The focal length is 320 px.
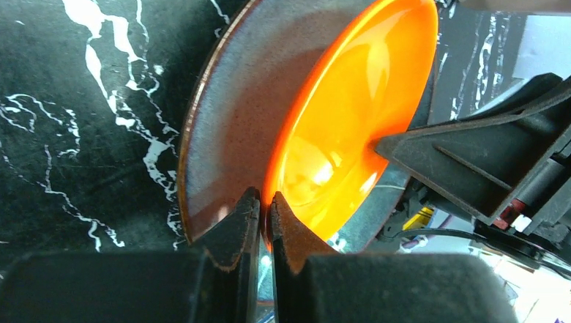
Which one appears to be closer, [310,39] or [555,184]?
[310,39]

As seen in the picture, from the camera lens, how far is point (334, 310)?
0.031m

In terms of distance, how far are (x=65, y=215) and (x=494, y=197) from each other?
0.231 metres

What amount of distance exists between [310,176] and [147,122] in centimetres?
9.8

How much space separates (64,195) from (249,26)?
109mm

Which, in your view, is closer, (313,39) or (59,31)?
(59,31)

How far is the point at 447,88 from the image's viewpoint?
0.347m

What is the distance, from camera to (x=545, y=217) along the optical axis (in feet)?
0.595

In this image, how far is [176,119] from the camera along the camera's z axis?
0.156 meters

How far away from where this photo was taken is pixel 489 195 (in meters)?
0.195

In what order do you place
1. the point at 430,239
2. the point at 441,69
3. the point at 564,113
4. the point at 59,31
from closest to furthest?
1. the point at 59,31
2. the point at 564,113
3. the point at 441,69
4. the point at 430,239

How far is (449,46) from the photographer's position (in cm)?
31.9

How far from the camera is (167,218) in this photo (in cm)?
17.1

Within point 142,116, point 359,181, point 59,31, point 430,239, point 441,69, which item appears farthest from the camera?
point 430,239

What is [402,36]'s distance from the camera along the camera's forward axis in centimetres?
18.1

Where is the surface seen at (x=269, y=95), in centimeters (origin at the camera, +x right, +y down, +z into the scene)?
(-0.8, -3.1, 15.0)

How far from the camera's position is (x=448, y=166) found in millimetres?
203

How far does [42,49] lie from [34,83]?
0.013m

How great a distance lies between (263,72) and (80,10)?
7.6 centimetres

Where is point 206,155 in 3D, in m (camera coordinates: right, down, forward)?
(-0.035, -0.003, 0.139)

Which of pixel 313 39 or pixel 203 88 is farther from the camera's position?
pixel 313 39

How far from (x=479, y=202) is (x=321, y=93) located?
0.119m

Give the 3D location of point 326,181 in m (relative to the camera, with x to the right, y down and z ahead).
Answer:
(0.026, 0.013, 0.209)
